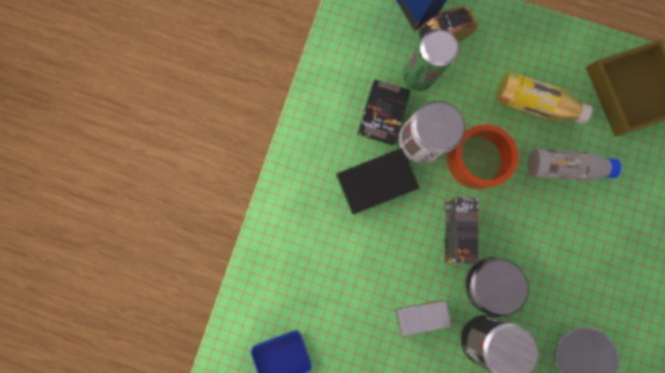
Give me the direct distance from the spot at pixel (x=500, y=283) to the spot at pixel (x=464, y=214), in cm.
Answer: Approx. 12 centimeters
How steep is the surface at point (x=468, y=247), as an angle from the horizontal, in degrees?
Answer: Approx. 0 degrees
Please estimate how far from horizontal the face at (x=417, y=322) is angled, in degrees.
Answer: Approx. 0 degrees
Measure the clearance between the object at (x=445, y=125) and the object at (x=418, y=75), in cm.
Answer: Approx. 4 centimeters
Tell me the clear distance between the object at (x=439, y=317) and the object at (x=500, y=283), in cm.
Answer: Approx. 4 centimeters
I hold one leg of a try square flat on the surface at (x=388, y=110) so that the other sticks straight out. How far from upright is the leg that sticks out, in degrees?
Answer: Approx. 0 degrees
